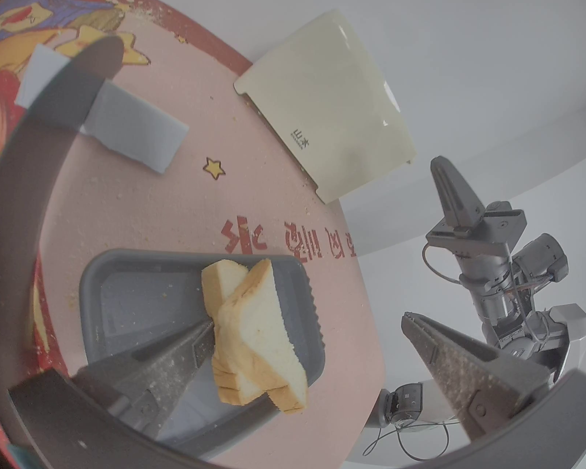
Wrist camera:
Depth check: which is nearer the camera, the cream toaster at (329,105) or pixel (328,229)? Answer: The cream toaster at (329,105)
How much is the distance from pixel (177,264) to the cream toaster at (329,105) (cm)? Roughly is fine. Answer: 23cm
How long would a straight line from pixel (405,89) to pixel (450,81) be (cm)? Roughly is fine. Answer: 15cm
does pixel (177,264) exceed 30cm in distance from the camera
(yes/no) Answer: No
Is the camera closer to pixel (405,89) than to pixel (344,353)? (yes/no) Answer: No
